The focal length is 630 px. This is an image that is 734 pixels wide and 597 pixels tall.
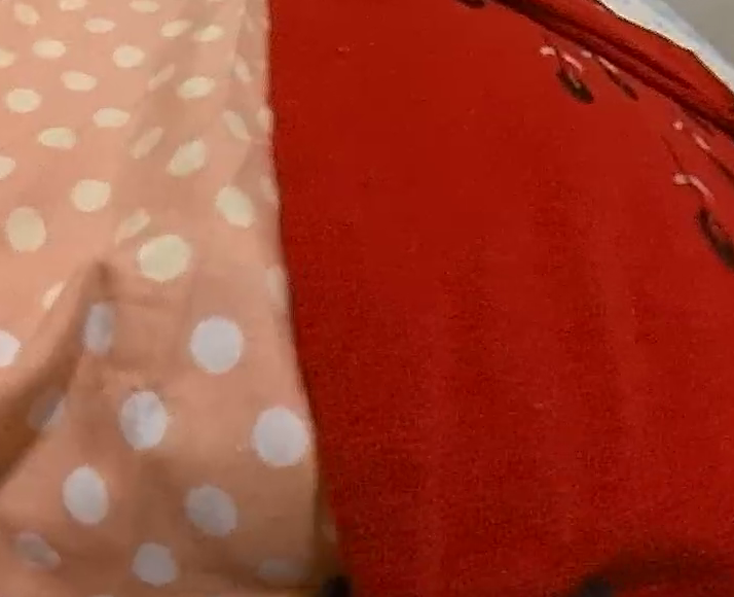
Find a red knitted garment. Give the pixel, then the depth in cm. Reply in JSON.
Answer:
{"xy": [567, 312], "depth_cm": 13.7}

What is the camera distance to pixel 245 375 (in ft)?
0.34

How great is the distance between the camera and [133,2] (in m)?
0.17

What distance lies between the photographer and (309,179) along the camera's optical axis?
13.4 centimetres

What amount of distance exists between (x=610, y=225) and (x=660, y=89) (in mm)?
222

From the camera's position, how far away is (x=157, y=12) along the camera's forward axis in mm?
175

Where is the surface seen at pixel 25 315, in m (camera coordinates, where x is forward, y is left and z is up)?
(0.100, 0.060, 0.000)

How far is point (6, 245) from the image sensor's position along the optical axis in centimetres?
10.5

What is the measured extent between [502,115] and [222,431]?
13.5 cm

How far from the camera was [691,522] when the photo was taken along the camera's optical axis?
11.7 cm

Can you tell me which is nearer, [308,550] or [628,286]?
[308,550]

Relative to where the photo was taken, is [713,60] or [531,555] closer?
[531,555]

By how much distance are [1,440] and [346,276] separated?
69 millimetres

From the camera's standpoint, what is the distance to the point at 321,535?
100 millimetres

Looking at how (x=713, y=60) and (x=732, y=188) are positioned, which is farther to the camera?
(x=713, y=60)

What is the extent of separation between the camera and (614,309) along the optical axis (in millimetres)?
146

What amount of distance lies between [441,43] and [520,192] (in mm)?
83

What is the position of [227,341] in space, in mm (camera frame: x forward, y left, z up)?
(105, 24, -7)
